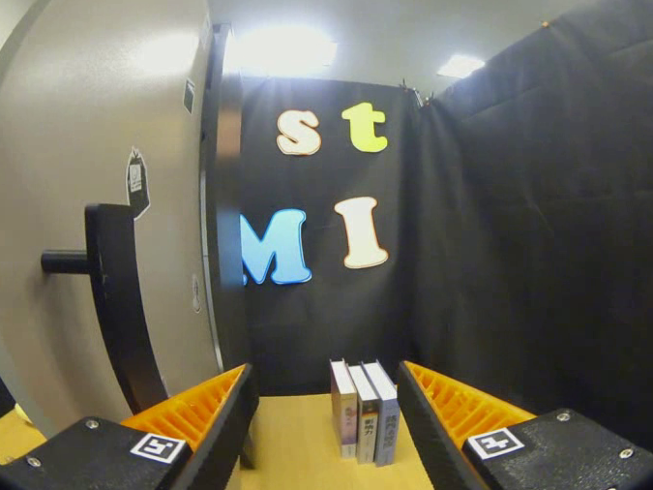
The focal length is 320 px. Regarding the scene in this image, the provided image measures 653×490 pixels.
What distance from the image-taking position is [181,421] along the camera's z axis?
88mm

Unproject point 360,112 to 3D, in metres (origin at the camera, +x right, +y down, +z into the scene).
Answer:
(0.141, -0.611, 1.158)

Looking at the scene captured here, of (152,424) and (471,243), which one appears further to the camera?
(471,243)

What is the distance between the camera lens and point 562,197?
585mm

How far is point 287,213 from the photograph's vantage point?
1004 mm

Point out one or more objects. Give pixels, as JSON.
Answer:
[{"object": "open door", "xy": [90, 193]}]

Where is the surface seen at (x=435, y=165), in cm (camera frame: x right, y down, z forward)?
(39.4, -32.0, 102.7)

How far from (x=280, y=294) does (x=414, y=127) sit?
904 mm

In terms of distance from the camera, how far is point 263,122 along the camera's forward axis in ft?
3.558

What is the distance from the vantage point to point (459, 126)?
92.0 centimetres

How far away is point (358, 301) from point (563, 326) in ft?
2.075

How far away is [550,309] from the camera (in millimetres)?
617

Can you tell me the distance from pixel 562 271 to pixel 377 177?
726 mm

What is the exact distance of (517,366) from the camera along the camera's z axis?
2.234ft

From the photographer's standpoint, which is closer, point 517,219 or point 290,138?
point 517,219

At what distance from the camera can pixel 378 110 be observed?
1170mm

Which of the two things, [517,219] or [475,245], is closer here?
[517,219]

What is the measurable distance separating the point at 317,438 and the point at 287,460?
0.318 ft
